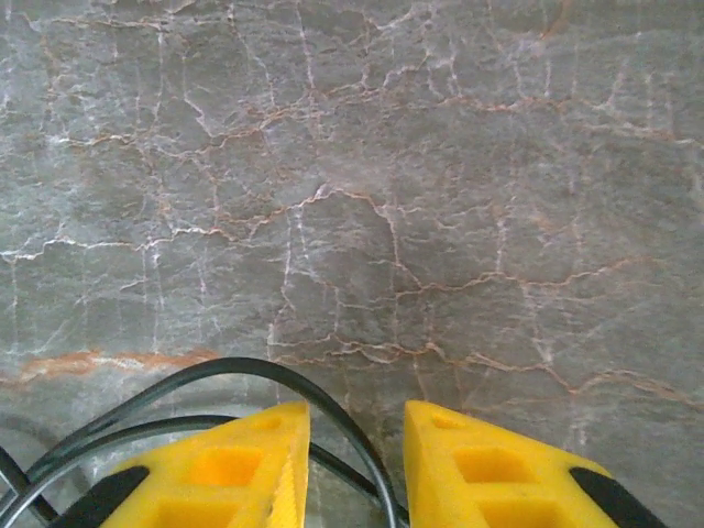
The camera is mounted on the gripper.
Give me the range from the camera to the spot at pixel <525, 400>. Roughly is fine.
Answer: The camera is 10cm from the spot at pixel <525, 400>.
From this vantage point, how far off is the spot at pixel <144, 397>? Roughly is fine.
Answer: About 10cm from the camera.
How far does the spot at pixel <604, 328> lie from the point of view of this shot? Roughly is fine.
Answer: Depth: 9cm.
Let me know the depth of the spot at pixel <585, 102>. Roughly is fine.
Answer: The spot at pixel <585, 102> sits about 10cm away.
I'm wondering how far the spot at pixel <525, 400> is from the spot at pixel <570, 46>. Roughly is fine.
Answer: Close to 8cm.
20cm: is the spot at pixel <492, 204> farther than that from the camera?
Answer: no
